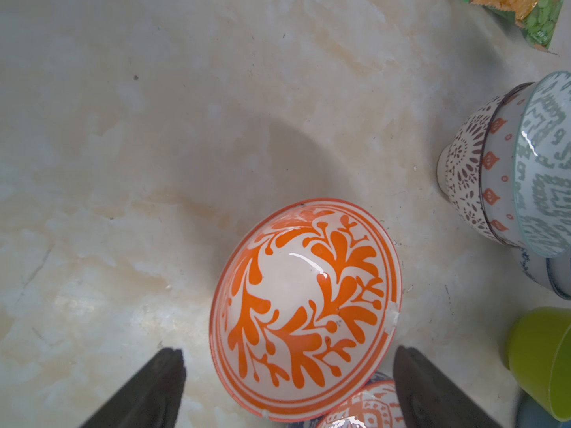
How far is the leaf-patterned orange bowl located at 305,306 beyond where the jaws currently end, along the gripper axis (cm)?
7.2 cm
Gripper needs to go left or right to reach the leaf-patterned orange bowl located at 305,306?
right
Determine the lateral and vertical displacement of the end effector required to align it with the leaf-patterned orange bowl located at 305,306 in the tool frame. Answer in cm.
right by 1.9 cm, down by 5.8 cm
